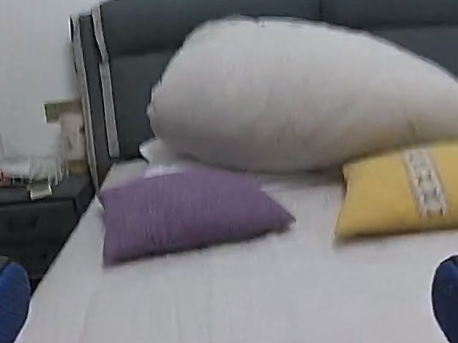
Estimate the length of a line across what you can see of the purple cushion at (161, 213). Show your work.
Physical span ≈ 40.2 cm
Edges: (104, 224), (267, 195)
Span in the image = √((267 − 104)² + (224 − 195)²) = 166 px
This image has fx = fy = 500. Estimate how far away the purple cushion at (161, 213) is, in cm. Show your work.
Distance = focal length × physical span / span in the image = 500 × 40.2 / 166 = 121.1 cm
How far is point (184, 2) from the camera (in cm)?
211.3
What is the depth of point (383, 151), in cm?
140.3
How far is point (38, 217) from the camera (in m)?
1.895
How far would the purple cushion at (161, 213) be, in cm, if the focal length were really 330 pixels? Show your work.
Distance = focal length × physical span / span in the image = 330 × 40.2 / 166 = 79.9 cm
